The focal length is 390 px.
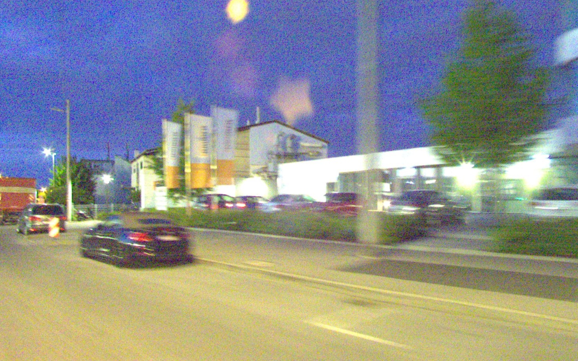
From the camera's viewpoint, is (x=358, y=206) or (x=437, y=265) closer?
(x=437, y=265)

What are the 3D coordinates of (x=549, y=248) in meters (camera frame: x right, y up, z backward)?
(6.24, -1.58, -9.30)

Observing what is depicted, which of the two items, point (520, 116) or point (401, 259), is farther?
point (520, 116)

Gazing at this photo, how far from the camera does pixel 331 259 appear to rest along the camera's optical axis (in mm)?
10113

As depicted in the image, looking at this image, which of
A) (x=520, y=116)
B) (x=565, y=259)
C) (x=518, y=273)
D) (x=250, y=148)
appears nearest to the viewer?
(x=518, y=273)

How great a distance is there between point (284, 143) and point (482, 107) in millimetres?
46246

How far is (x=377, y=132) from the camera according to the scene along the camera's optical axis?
33.3 feet

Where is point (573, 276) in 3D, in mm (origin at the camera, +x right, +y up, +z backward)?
(5366, -1767, -7291)

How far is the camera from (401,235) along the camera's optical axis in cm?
1288

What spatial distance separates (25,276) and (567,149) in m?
21.7

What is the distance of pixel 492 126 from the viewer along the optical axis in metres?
13.1

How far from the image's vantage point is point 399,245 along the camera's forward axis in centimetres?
1139

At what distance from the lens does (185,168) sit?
27.3 metres

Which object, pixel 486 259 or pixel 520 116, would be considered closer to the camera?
pixel 486 259

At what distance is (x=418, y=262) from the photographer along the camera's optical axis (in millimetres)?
9329

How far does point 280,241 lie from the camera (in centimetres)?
1420

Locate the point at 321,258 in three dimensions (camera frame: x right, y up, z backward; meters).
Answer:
(0.87, -2.00, -10.35)

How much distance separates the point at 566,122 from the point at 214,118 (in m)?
16.3

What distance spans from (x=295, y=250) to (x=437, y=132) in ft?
21.0

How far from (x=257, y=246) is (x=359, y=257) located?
13.6ft

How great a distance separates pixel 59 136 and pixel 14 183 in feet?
61.2

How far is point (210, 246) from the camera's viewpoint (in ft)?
45.1

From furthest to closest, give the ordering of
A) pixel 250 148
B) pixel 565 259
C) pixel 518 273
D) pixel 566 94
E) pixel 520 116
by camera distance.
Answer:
pixel 250 148 > pixel 520 116 > pixel 566 94 > pixel 565 259 > pixel 518 273
